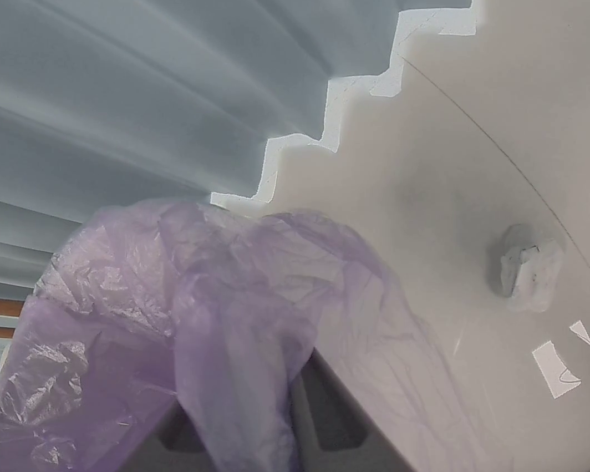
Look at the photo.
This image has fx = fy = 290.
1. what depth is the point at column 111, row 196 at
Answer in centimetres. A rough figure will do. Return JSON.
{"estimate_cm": 50}
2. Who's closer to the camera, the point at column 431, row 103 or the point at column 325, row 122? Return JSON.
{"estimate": "point at column 431, row 103"}
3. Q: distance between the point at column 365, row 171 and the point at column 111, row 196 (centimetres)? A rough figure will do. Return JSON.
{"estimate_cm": 50}
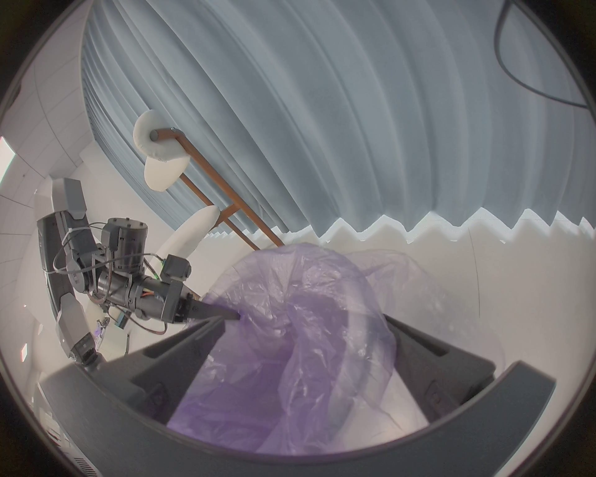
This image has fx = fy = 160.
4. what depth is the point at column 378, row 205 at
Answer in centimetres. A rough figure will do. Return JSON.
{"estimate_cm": 61}
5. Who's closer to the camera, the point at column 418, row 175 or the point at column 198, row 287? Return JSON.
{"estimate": "point at column 418, row 175"}
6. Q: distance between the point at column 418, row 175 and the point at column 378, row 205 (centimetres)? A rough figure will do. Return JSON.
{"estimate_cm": 22}
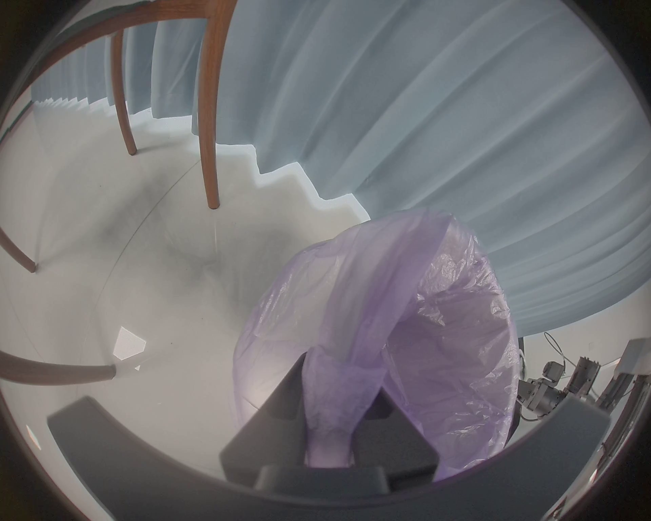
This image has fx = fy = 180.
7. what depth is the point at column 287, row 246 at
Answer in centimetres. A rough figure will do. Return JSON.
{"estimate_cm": 42}
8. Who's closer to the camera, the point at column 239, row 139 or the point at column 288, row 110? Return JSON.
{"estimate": "point at column 288, row 110"}
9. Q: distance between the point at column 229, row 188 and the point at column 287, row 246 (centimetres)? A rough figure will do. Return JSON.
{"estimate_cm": 22}
